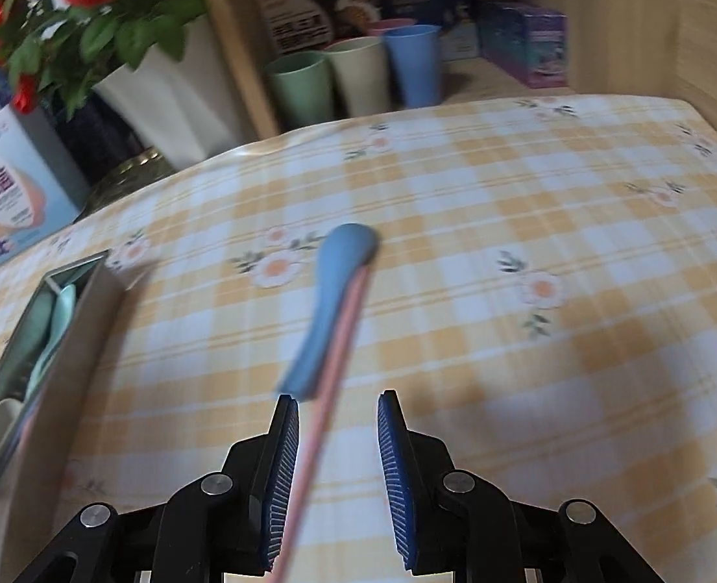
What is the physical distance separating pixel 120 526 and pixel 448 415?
15.4 centimetres

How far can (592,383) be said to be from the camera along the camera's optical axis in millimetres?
175

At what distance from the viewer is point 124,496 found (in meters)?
0.18

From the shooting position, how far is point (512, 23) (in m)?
0.45

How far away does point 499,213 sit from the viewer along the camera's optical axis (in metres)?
0.28

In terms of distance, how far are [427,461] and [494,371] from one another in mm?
118

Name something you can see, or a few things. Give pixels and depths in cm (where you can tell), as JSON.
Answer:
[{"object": "blue spoon", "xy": [334, 285], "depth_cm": 24.4}, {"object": "pink chopstick", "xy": [305, 466]}]

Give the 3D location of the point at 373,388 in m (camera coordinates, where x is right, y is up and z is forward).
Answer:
(0.008, -0.050, 0.202)

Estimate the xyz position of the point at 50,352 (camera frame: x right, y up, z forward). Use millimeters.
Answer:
(-249, -46, 252)

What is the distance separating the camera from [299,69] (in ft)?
1.37

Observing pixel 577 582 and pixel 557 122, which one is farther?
pixel 557 122

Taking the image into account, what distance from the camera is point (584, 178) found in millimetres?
286

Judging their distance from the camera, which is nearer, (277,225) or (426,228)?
(426,228)

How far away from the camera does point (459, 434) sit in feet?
0.58

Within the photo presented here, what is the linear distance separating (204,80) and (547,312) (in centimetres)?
39.3

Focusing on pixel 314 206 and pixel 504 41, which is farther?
pixel 504 41

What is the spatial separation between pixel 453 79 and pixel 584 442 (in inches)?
21.64

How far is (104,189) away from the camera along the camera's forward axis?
1.870ft
